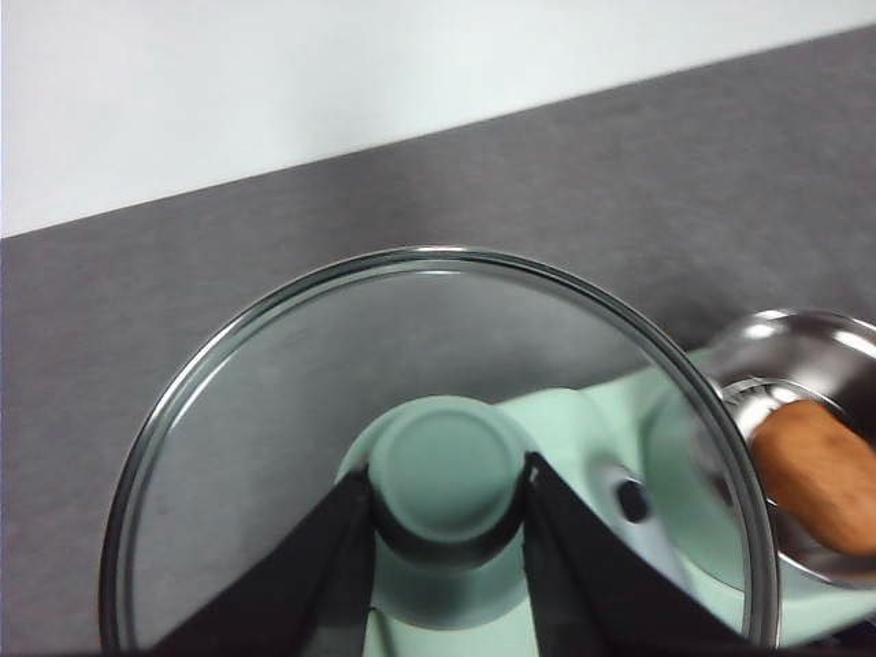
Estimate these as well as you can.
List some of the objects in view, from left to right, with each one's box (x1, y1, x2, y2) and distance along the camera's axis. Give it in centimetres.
- metal bowl: [701, 309, 876, 587]; 38.0 cm
- brown sweet potato: [751, 401, 876, 556]; 33.0 cm

